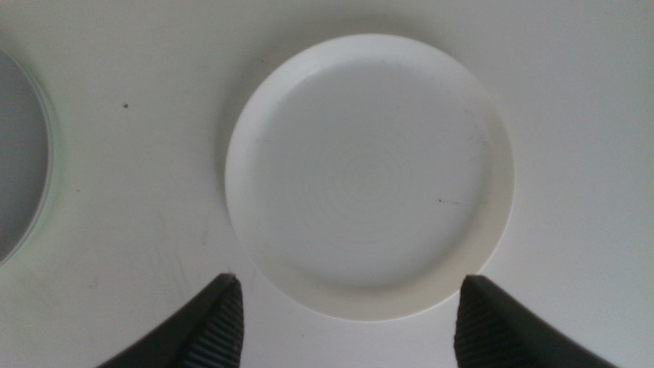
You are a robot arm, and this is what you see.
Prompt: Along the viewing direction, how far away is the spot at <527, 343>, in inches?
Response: The camera is separated from the spot at <527, 343> by 3 inches.

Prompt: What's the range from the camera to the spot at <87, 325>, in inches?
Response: Relative to the camera, the spot at <87, 325> sits at a depth of 12 inches.

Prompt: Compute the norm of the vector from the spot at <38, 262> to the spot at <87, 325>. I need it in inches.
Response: As the crow flies, the spot at <38, 262> to the spot at <87, 325> is 2 inches.

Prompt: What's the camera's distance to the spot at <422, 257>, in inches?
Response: From where the picture was taken, the spot at <422, 257> is about 11 inches away.

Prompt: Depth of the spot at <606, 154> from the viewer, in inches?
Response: In this image, the depth of the spot at <606, 154> is roughly 11 inches.

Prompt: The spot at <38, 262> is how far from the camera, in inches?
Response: The spot at <38, 262> appears at a camera distance of 12 inches.

